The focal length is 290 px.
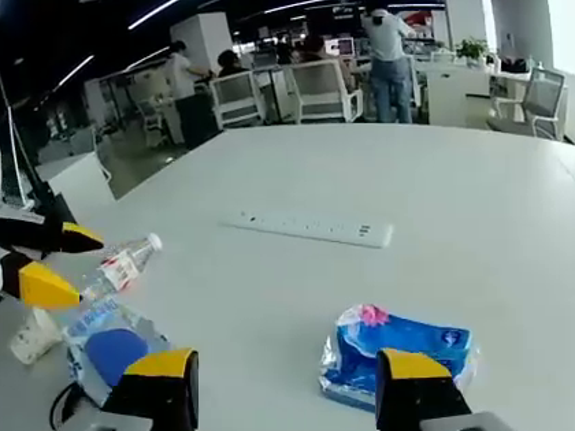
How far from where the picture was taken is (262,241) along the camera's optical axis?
1.478 feet

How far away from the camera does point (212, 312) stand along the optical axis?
1.119 ft

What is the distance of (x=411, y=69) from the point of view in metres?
2.32

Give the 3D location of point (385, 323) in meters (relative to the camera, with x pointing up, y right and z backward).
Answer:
(-0.113, 0.104, -0.278)

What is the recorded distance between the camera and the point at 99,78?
4226 mm

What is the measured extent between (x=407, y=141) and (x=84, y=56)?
589.4 centimetres

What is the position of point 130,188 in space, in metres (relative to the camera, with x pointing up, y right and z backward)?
(0.327, -1.808, -2.991)

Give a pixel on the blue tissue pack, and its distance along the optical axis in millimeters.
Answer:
(386, 333), 264 millimeters

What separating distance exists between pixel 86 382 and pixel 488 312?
1.495 feet

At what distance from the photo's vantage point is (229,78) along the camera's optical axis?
103.12 inches

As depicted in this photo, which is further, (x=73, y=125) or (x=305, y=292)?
(x=73, y=125)

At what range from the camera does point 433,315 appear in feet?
0.90

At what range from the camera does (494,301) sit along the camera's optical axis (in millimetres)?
263

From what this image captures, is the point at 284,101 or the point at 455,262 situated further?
the point at 284,101

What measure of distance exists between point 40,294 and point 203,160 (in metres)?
0.77

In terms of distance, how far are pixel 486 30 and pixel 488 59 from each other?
2.79 m

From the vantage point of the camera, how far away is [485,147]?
61.5cm

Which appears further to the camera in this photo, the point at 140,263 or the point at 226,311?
the point at 140,263
